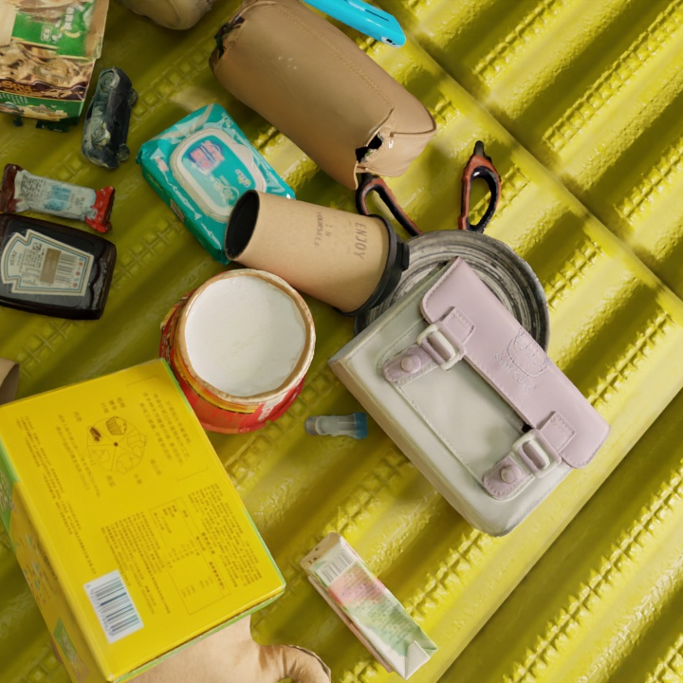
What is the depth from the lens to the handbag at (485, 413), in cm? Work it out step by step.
Edges: (389, 308), (551, 492)
Actual span parallel to the image plane ≈ 20.6 cm
Span in pixels = sqrt((551 - 389)^2 + (492 - 308)^2) = 245 px
Focal length ≈ 870 px
Distance = focal length * actual span / span in pixels = 870 * 20.6 / 245 = 73.2 cm
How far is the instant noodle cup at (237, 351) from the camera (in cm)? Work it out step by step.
Edges: (237, 269), (237, 434)
Actual span parallel to the image plane ≈ 13.8 cm
Span in pixels = 434 - 269 = 165 px
Distance = focal length * actual span / span in pixels = 870 * 13.8 / 165 = 72.8 cm
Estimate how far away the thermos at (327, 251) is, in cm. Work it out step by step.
Edges: (235, 203), (399, 280)
Actual span parallel to the image plane ≈ 15.3 cm
Span in pixels = sqrt((399 - 235)^2 + (280 - 203)^2) = 181 px
Distance = focal length * actual span / span in pixels = 870 * 15.3 / 181 = 73.5 cm
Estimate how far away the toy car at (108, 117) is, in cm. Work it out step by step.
Edges: (116, 66), (103, 167)
Actual span parallel to the image plane ≈ 9.1 cm
Span in pixels = sqrt((116 - 103)^2 + (167 - 66)^2) = 102 px
Distance = focal length * actual span / span in pixels = 870 * 9.1 / 102 = 77.6 cm
